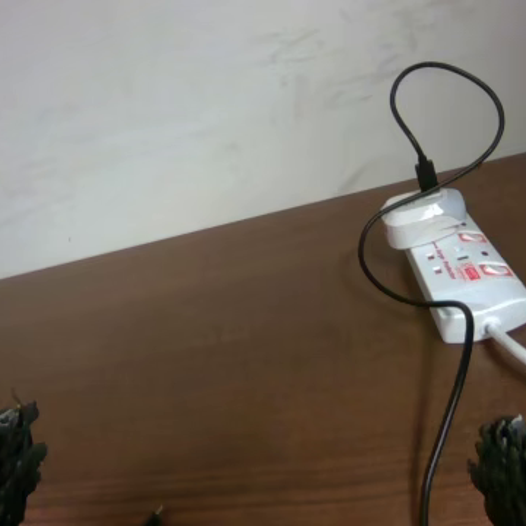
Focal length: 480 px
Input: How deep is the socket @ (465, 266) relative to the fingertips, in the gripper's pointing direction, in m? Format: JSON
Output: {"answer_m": 0.265}
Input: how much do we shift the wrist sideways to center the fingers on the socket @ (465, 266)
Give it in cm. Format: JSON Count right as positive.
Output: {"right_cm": 15.6}
